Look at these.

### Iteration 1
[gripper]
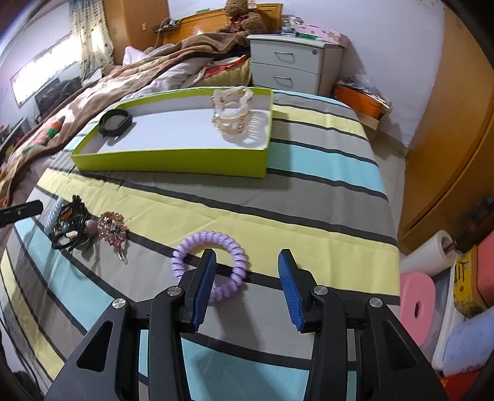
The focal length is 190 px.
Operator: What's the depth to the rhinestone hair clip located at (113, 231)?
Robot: 14 centimetres
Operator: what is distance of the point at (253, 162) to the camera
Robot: 16 centimetres
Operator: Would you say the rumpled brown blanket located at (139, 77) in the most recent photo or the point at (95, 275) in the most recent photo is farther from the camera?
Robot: the rumpled brown blanket located at (139, 77) in the most recent photo

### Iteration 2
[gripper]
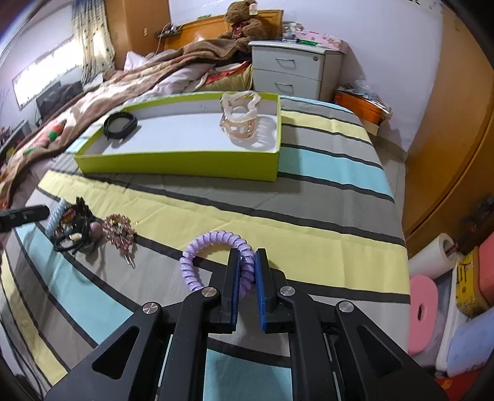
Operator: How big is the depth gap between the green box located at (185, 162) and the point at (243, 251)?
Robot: 4 centimetres
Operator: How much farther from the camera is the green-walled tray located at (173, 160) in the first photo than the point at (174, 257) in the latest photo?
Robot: 4 centimetres
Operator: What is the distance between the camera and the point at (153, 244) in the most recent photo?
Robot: 14 centimetres
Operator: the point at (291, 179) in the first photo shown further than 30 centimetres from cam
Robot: no
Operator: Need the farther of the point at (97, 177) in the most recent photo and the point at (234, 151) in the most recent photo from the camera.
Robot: the point at (97, 177) in the most recent photo
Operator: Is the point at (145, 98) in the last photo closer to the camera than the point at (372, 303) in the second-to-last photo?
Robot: no
